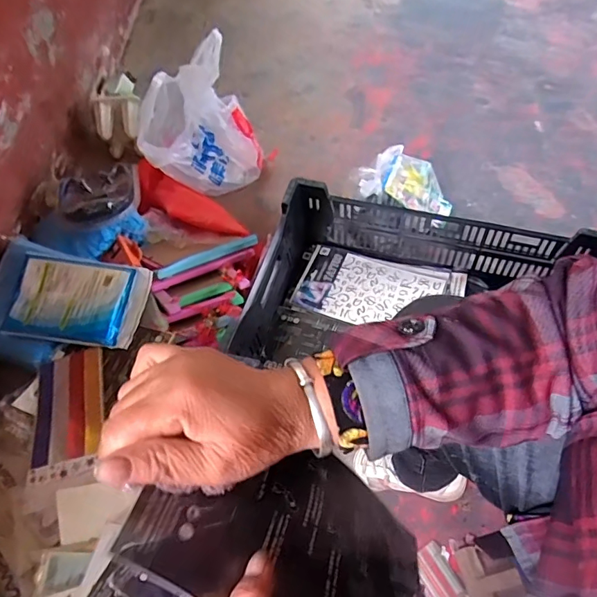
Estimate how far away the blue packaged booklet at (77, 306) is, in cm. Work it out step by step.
Edges: (16, 291), (142, 314)
Physical span ≈ 21.6 cm
Span in the image = √((142 − 16)² + (314 − 291)²) = 128 px
Focal length ≈ 460 px
Distance = focal length × physical span ÷ span in the image = 460 × 21.6 ÷ 128 = 77.6 cm
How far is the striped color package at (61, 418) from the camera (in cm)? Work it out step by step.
Edges: (71, 352), (58, 488)
Physical span ≈ 20.7 cm
Span in the image = √((71 − 58)² + (488 − 352)²) = 137 px
Distance = focal length × physical span ÷ span in the image = 460 × 20.7 ÷ 137 = 69.5 cm
